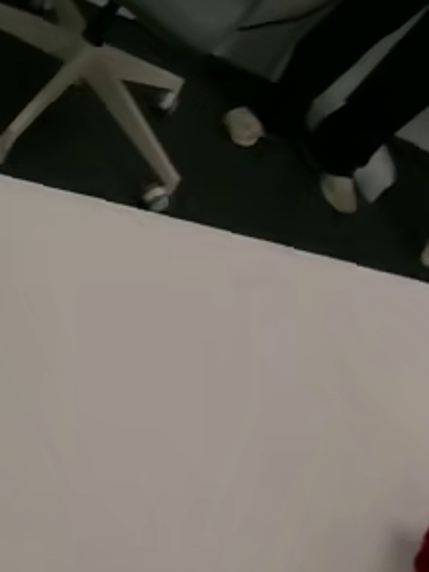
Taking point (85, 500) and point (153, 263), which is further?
point (153, 263)

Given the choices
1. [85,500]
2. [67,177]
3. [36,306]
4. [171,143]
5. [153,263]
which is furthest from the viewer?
[171,143]

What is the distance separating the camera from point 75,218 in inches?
20.29

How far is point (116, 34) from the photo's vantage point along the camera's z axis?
2.17m

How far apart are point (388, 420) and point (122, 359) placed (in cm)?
24.0

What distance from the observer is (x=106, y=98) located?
5.921ft

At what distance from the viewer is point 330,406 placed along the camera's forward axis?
1.834ft

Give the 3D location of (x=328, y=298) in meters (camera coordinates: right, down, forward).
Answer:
(0.093, 0.012, 0.642)

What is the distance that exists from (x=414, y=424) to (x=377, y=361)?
5.9 centimetres

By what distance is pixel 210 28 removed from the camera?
1458 mm

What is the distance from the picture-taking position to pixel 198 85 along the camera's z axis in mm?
2292

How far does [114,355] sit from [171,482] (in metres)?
0.09

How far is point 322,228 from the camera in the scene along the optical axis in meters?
2.25

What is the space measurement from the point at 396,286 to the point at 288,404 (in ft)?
0.78

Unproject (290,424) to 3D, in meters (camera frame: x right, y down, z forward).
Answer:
(0.052, 0.095, 0.519)

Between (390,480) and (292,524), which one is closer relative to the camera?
(292,524)

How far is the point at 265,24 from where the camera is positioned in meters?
2.33

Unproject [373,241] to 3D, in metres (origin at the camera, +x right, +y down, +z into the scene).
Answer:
(0.478, -0.125, 2.386)

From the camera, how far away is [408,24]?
2205mm

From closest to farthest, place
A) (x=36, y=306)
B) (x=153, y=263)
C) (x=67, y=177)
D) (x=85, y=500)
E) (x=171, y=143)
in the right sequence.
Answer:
(x=85, y=500) → (x=36, y=306) → (x=153, y=263) → (x=67, y=177) → (x=171, y=143)

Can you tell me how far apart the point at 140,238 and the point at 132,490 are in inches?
7.76

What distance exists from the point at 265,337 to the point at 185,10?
3.343 ft

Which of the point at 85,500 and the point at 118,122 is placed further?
the point at 118,122
